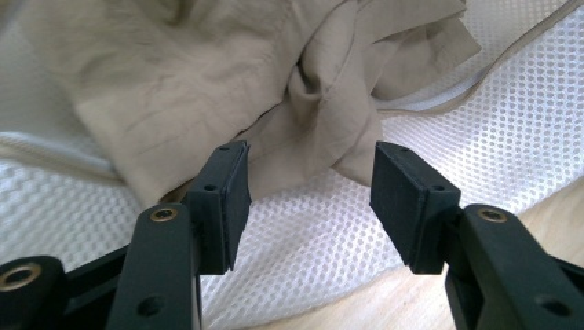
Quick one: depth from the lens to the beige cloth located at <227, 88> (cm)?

13.1cm

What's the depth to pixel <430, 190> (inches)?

3.0in

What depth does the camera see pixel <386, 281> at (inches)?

5.5in

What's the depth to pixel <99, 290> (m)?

0.062m

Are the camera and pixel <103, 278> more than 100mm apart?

No

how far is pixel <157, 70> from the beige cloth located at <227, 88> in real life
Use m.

0.033m

